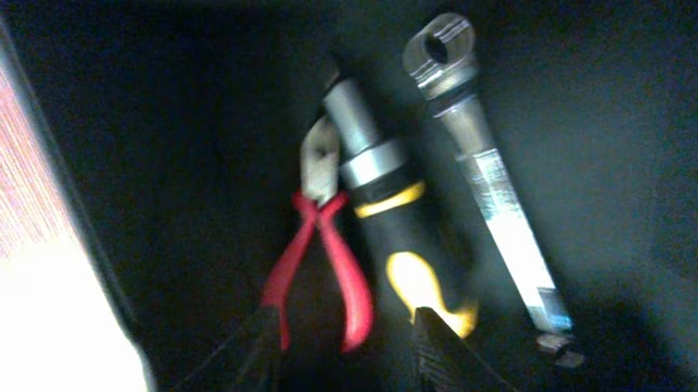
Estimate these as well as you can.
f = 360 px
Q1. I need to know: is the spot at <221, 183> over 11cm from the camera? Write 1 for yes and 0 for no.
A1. 1

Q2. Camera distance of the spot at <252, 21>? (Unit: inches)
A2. 5.2in

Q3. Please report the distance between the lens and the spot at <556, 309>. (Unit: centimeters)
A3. 15.7cm

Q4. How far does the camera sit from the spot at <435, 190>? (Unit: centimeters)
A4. 15.1cm

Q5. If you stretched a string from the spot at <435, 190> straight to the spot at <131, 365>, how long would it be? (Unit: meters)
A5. 0.180m

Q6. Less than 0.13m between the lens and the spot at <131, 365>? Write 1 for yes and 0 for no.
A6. 0

